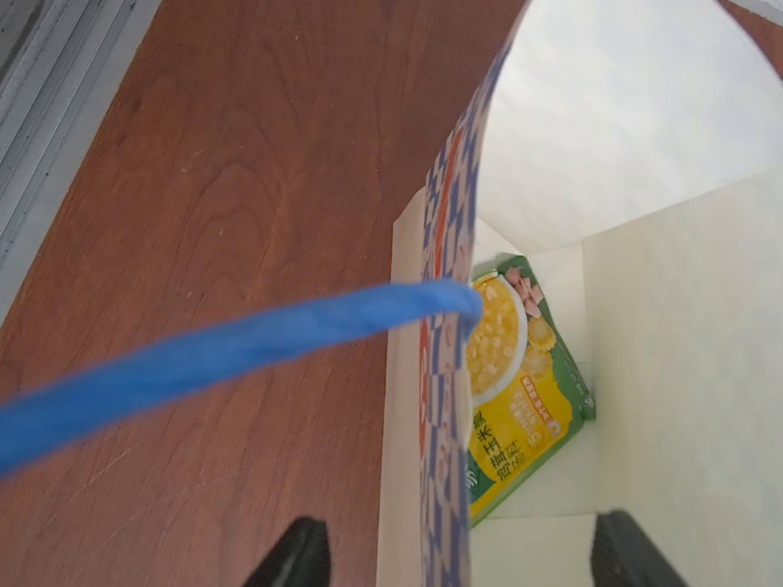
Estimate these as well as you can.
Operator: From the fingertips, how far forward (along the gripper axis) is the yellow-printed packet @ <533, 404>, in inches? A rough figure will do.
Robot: 7 inches
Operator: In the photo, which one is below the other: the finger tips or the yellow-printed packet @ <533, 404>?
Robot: the finger tips
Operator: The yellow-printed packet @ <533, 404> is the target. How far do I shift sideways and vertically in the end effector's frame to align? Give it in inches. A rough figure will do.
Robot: 2 inches to the right, 6 inches down
